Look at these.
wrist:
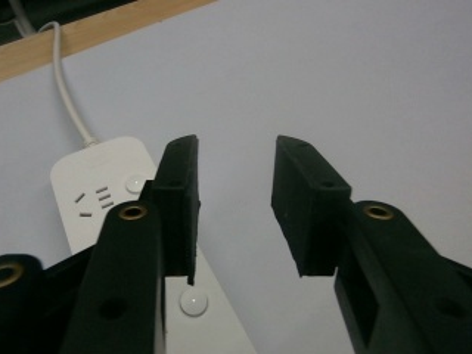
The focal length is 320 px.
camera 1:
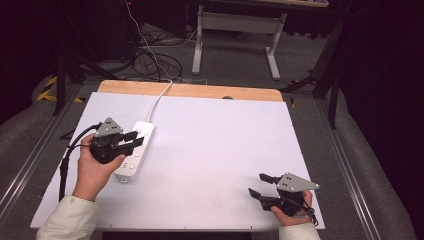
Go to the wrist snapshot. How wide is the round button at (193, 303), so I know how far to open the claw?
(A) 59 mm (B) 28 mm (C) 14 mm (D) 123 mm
C
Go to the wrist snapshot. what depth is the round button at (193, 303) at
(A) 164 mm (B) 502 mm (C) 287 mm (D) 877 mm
A
